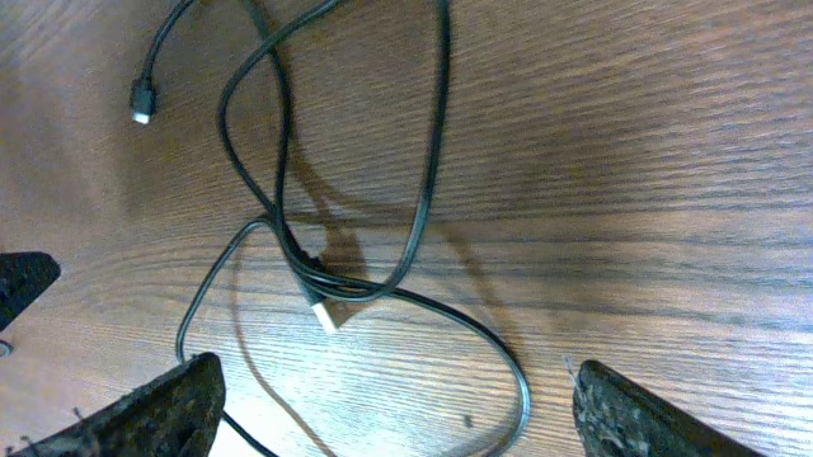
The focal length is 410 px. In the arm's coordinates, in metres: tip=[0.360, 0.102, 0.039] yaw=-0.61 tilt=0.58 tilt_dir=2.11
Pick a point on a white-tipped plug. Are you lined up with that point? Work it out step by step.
White-tipped plug: at (324, 314)
Spot straight below the gripper: (478, 307)
Offset right in the image ~ -0.060 m
Offset up in the image ~ -0.013 m
Image right, in the arm's axes = (cos(yaw), sin(yaw)) = (cos(-0.61), sin(-0.61)) = (0.820, -0.573)
Image up, in the arm's axes = (-sin(yaw), cos(yaw)) = (0.573, 0.820)
Move = offset right * image right + offset up * image up = -0.060 * (0.820, -0.573) + (-0.013) * (0.573, 0.820) = (-0.057, 0.024) m
New position = tip + move = (0.360, 0.102) + (-0.057, 0.024) = (0.303, 0.126) m
Distance to move = sqrt((-0.057)**2 + 0.024**2) = 0.062 m
Lined up (within 0.02 m)? 0.062 >= 0.02, so no
